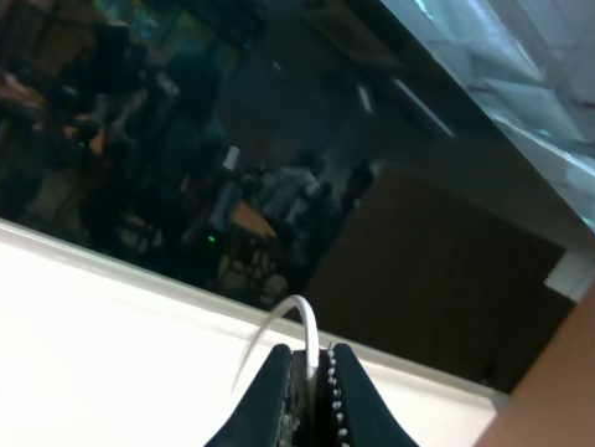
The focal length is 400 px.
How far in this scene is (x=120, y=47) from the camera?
1.406 ft

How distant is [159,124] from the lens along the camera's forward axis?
18.42 inches

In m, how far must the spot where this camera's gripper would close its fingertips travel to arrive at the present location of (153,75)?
0.435

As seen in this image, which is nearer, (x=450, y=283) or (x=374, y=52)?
(x=374, y=52)

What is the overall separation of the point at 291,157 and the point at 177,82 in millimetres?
167

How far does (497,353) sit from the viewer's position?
0.908 meters

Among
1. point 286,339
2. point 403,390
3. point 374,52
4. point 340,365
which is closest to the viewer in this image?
point 340,365

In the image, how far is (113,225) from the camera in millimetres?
488

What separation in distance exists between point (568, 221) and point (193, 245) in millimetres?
770

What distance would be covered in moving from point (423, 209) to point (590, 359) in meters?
0.524

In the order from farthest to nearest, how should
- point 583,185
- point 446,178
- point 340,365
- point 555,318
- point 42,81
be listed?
point 583,185 → point 555,318 → point 446,178 → point 42,81 → point 340,365

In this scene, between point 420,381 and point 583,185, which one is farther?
point 583,185

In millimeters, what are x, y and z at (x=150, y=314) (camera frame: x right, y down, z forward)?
(-173, 108, 482)

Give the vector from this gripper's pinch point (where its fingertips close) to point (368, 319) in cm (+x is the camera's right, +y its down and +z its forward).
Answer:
(12.3, 13.5, 61.0)

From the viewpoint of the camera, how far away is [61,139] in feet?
1.442

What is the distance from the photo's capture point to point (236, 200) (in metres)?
0.536

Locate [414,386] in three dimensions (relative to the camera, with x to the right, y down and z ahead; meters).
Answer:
(0.225, 0.312, 0.760)

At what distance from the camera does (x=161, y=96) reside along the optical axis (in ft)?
1.504

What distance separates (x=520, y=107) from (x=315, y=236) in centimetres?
250.4

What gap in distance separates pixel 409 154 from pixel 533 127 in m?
2.504

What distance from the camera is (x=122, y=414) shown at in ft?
1.696

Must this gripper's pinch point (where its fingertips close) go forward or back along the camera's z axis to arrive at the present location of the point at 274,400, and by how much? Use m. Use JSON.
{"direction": "back", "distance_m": 0.028}

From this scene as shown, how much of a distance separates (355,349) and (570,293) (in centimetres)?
58.2

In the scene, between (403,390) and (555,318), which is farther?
(555,318)

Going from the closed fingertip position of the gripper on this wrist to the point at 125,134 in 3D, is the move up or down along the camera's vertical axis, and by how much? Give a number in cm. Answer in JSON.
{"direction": "up", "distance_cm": 13.4}

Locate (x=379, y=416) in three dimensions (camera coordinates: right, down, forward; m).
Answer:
(0.013, 0.030, 0.061)

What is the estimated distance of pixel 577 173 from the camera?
9.061ft
